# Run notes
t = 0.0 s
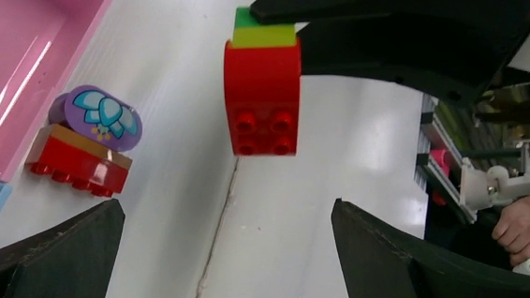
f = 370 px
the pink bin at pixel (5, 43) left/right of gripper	left
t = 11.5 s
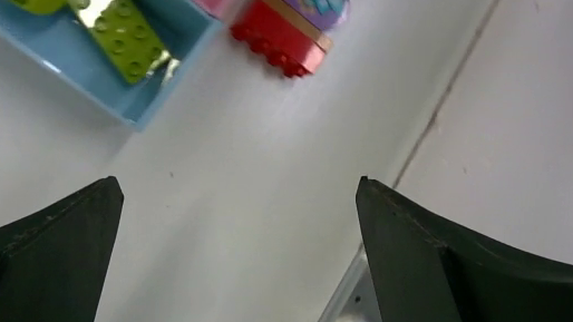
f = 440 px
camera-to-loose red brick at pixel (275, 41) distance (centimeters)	30
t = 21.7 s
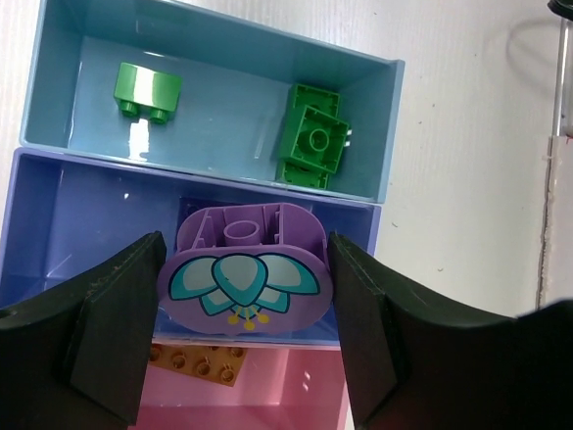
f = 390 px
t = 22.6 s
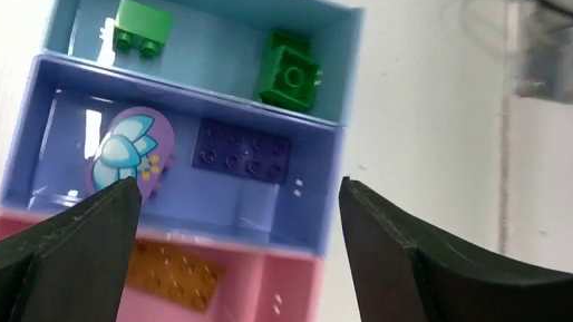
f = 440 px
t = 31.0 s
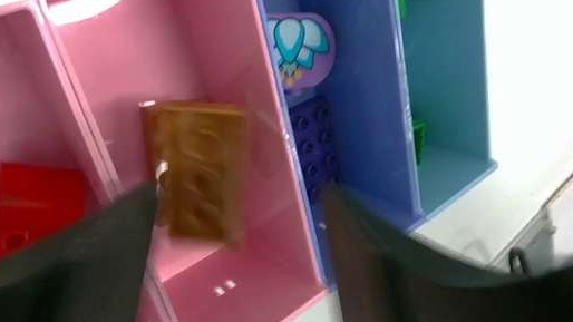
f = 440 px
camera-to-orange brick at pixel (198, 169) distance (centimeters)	21
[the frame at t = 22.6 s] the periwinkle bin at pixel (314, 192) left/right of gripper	right
